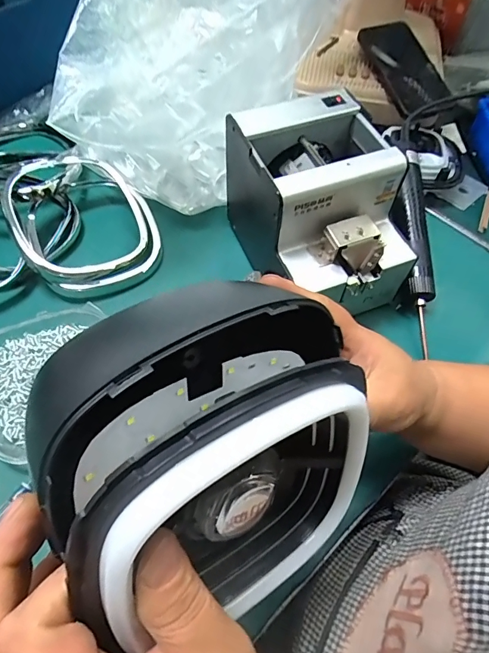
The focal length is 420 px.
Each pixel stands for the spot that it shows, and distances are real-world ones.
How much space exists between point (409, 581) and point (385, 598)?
0.02 metres

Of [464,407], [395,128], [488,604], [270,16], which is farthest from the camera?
[395,128]

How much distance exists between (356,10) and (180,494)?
0.76 metres

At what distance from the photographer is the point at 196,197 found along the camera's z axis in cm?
49.2

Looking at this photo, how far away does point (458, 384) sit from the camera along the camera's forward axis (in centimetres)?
30.3

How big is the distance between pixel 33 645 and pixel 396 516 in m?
0.32

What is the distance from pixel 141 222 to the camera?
0.49 meters

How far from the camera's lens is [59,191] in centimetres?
51.8

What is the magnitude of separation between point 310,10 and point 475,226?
1.082 feet

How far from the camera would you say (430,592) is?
8.91 inches

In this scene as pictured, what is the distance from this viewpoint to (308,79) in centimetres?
61.5

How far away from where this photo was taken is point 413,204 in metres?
0.47

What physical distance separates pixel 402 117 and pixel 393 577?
551mm

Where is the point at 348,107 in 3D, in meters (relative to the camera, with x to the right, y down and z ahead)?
(0.100, -0.212, 0.406)

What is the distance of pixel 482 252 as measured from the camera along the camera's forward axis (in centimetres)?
51.1

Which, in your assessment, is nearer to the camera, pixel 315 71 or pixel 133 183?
pixel 133 183

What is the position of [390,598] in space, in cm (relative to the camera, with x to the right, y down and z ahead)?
(9.0, 16.8, 25.8)

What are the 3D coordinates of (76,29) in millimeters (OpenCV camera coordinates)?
(-151, -267, 378)

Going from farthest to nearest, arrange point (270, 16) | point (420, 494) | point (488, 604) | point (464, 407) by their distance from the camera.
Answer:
point (270, 16) → point (420, 494) → point (464, 407) → point (488, 604)

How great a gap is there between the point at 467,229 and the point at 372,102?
0.745 ft

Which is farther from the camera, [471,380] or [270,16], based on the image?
[270,16]

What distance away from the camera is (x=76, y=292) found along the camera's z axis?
1.495 ft

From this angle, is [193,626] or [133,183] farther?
[133,183]
